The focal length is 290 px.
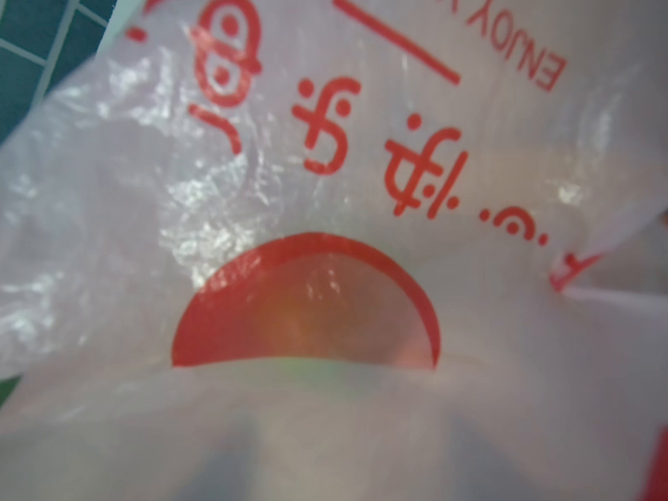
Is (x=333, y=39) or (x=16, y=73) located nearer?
(x=333, y=39)

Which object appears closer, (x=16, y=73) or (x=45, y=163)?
(x=45, y=163)

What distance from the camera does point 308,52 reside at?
71mm

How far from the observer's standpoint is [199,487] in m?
0.064

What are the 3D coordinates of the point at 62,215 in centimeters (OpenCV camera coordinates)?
(-6.4, -0.8, 7.2)

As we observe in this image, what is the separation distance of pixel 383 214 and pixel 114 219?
0.228 feet

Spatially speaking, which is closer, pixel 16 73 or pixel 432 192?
pixel 432 192

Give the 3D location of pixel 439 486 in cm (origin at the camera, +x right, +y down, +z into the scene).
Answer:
(3.0, 6.4, 7.9)

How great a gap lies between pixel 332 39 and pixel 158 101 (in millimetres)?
44

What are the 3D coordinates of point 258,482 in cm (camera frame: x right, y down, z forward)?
(-2.1, 6.2, 8.0)

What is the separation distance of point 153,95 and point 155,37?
1.2 cm

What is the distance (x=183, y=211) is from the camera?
7.6 centimetres

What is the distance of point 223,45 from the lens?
0.070m

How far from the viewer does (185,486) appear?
0.063m

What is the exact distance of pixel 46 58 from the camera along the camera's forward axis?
323mm

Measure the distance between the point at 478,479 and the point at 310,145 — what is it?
0.285 feet

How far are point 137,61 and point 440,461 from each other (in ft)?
0.366

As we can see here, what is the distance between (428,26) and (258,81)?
0.143 ft

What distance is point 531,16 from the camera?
0.073 meters

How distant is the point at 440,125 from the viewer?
0.077 m

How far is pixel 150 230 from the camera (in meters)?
0.076
